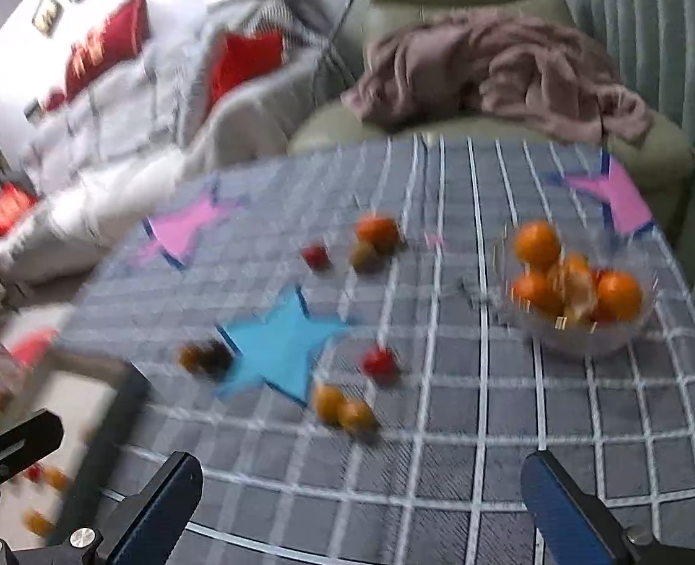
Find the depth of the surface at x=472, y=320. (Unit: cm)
Roughly 28.0 centimetres.

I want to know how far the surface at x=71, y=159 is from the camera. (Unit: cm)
Depth: 181.3 centimetres.

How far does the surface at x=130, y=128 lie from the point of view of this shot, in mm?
1620 millimetres or so.

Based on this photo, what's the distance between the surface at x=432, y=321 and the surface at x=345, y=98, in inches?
That's roughly 32.6 inches.

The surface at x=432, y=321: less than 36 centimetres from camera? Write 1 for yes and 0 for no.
1

